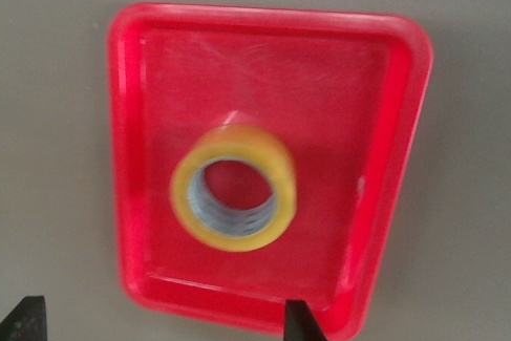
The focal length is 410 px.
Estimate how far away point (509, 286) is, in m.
0.39
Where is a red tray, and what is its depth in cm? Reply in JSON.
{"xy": [332, 81], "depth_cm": 35.5}
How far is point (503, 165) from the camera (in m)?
0.35
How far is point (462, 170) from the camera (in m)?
0.36
